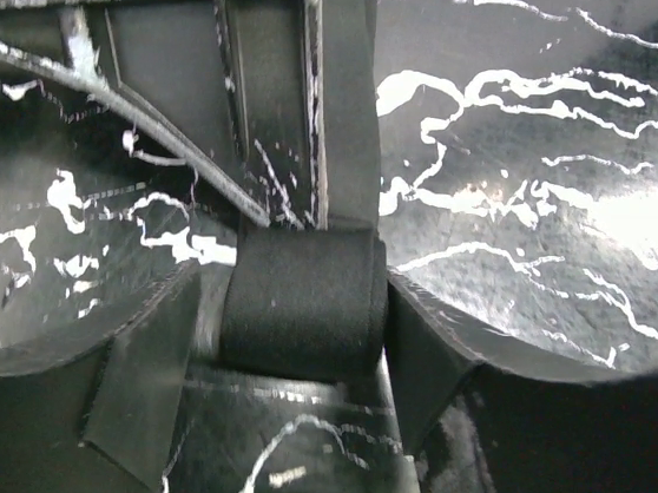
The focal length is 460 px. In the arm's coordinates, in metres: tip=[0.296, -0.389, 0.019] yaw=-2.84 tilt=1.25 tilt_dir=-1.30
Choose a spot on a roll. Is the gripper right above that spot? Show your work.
Roll: pixel (302, 302)
Spot straight below the gripper: (285, 277)
Error right in the picture ~ 0.003 m
Error up in the picture ~ -0.013 m
Picture right, in the arm's axes = (cos(yaw), sin(yaw)) = (cos(-2.84), sin(-2.84)) = (-0.955, -0.297)
Picture up, in the arm's axes = (-sin(yaw), cos(yaw)) = (0.297, -0.955)
Move = error right * picture right + error up * picture up = 0.003 * (-0.955, -0.297) + (-0.013) * (0.297, -0.955) = (-0.007, 0.012) m
Goal = tip + move = (0.296, -0.389) + (-0.007, 0.012) = (0.289, -0.377) m
Distance to move = sqrt((-0.007)**2 + 0.012**2) = 0.014 m
Lined up (within 0.02 m)? 0.014 < 0.02, so yes
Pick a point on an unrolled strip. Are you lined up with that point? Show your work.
Unrolled strip: pixel (343, 85)
Spot straight below the gripper: (285, 277)
Error right in the picture ~ 0.022 m
Error up in the picture ~ 0.078 m
Picture right, in the arm's axes = (cos(yaw), sin(yaw)) = (cos(-2.84), sin(-2.84)) = (-0.955, -0.297)
Picture up, in the arm's axes = (-sin(yaw), cos(yaw)) = (0.297, -0.955)
Move = error right * picture right + error up * picture up = 0.022 * (-0.955, -0.297) + 0.078 * (0.297, -0.955) = (0.002, -0.081) m
Goal = tip + move = (0.296, -0.389) + (0.002, -0.081) = (0.298, -0.470) m
Distance to move = sqrt(0.002**2 + (-0.081)**2) = 0.081 m
Lined up (within 0.02 m)? 0.081 >= 0.02, so no
